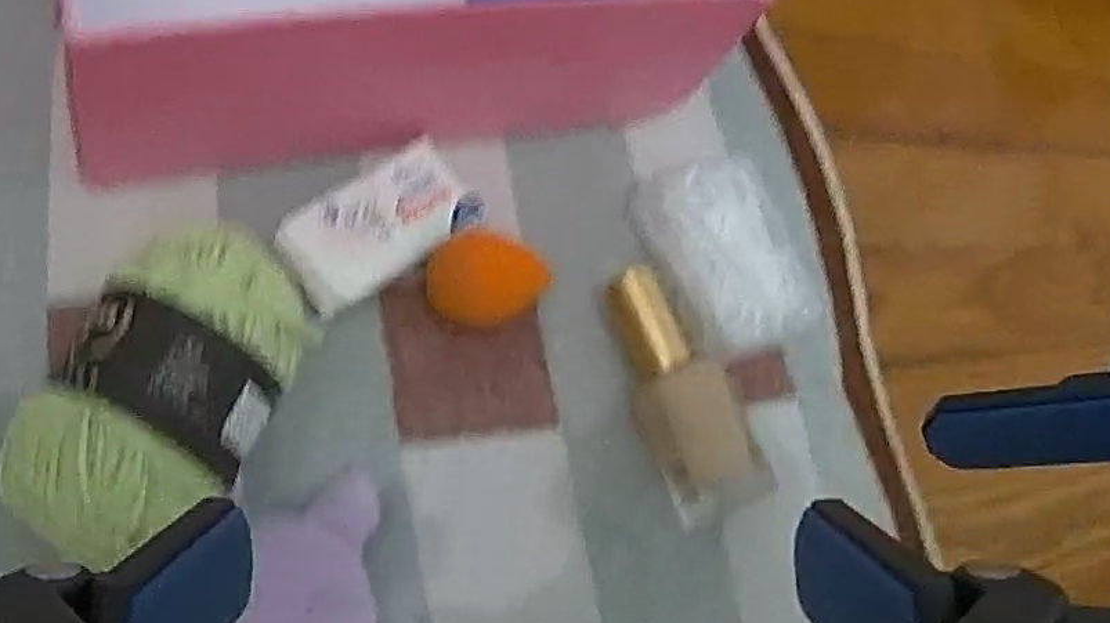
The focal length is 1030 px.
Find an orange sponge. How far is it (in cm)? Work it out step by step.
Location: (483, 279)
Opposite edges: (435, 249), (529, 312)
Apparent span = √((529 − 435)² + (312 − 249)²) = 113 px
Physical span ≈ 4.6 cm
Depth = focal length × physical span ÷ apparent span = 1030 × 4.6 ÷ 113 = 41.9 cm
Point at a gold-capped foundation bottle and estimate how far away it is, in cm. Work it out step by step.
Location: (689, 409)
Opposite edges: (622, 272), (729, 501)
Apparent span = √((729 − 622)² + (501 − 272)²) = 253 px
Physical span ≈ 10.5 cm
Depth = focal length × physical span ÷ apparent span = 1030 × 10.5 ÷ 253 = 42.7 cm
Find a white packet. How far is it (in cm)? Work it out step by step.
Location: (379, 225)
Opposite edges: (350, 180), (409, 272)
Apparent span = √((409 − 350)² + (272 − 180)²) = 109 px
Physical span ≈ 4.5 cm
Depth = focal length × physical span ÷ apparent span = 1030 × 4.5 ÷ 109 = 42.5 cm
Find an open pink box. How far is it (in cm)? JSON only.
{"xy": [407, 87], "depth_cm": 39.6}
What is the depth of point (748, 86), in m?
0.532
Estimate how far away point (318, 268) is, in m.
0.392
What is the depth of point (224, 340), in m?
0.317
